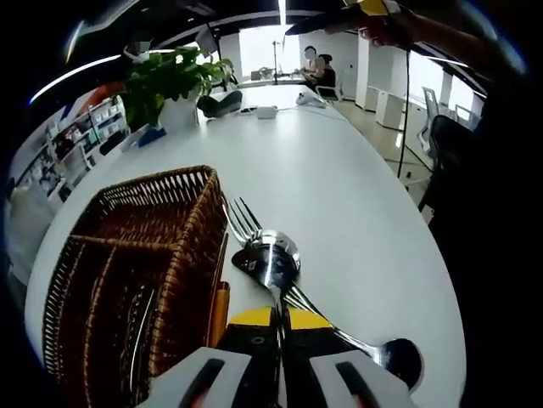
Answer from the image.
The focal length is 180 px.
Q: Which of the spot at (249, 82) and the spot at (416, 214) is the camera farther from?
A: spot at (249, 82)
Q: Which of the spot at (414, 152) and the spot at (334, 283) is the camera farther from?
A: spot at (414, 152)
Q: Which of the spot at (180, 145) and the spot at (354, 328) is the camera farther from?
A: spot at (180, 145)
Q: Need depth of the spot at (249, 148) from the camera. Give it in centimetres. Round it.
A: 30
